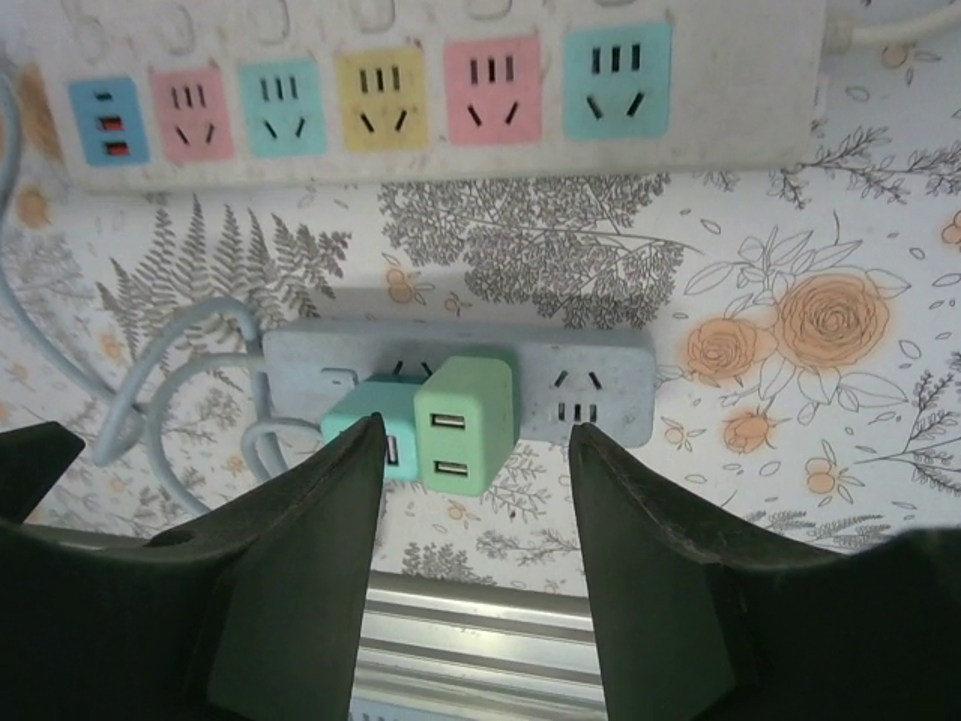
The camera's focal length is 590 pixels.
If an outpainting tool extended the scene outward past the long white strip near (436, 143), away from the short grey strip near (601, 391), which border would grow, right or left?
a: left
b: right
a
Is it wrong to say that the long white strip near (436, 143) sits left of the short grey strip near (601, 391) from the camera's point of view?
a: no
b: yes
a
